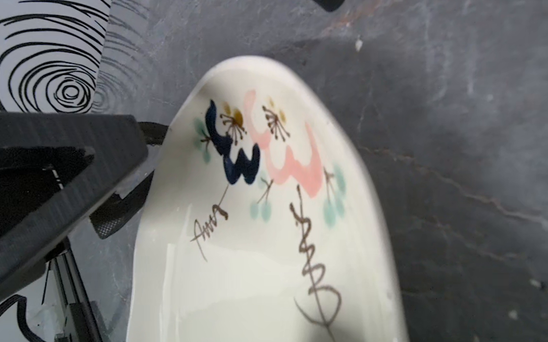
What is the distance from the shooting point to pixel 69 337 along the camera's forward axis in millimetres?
379

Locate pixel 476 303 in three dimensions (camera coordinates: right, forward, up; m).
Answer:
(0.050, 0.077, -0.031)

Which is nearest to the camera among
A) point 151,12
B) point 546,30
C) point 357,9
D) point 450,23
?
point 546,30

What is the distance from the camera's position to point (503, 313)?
0.236 feet

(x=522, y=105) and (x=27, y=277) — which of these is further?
(x=27, y=277)

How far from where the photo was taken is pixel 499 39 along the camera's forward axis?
0.260 ft

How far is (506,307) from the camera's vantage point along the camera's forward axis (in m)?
0.071

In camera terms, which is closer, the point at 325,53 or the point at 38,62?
the point at 325,53

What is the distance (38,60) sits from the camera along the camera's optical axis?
0.536 m

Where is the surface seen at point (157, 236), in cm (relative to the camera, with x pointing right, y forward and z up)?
(-6.0, 19.8, -3.3)

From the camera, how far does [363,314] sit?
0.267 feet

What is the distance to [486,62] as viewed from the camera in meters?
0.081

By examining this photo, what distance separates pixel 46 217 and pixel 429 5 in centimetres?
13.4

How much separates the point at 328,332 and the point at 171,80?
0.739 feet

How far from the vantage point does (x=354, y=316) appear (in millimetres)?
86

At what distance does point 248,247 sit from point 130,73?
0.291 m

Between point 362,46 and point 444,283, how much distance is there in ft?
0.260

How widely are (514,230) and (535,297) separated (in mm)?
14

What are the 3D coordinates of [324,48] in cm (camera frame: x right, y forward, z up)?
(2.1, 13.5, 4.6)

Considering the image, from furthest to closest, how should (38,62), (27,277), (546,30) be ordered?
(38,62)
(27,277)
(546,30)

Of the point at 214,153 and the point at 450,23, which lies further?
the point at 214,153

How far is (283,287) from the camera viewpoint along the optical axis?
4.69 inches

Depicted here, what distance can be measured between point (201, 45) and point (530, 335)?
9.01 inches
